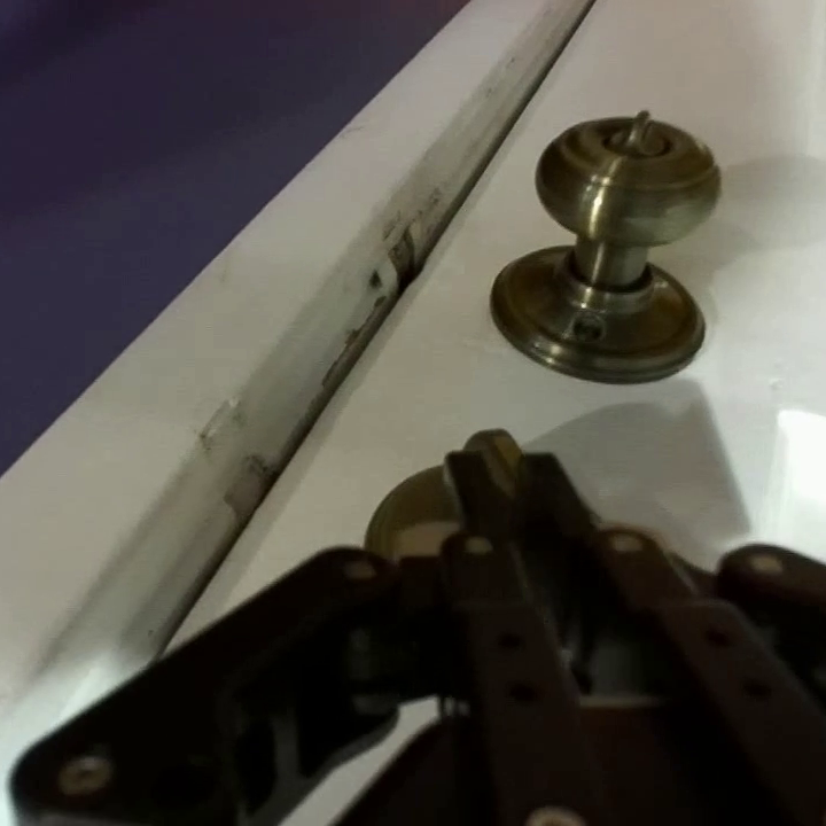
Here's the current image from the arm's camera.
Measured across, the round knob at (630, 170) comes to 5 cm.
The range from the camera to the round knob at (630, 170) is 24 cm.
